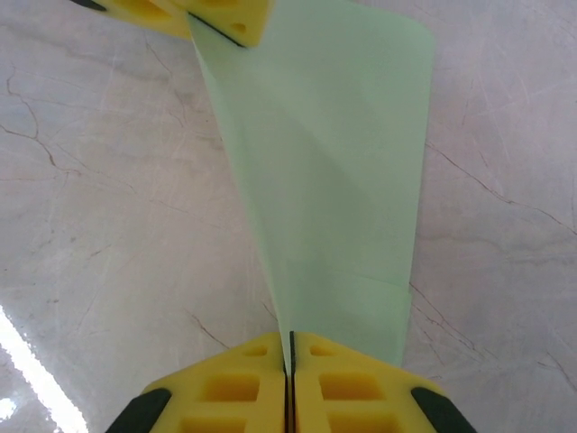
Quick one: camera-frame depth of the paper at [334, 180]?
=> The estimated depth of the paper at [334, 180] from the camera is 12.5 cm.
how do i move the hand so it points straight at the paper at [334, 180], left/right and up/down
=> For the TCP to aim directly at the paper at [334, 180], the required in-plane correction is 1.6 cm right and 2.9 cm up.
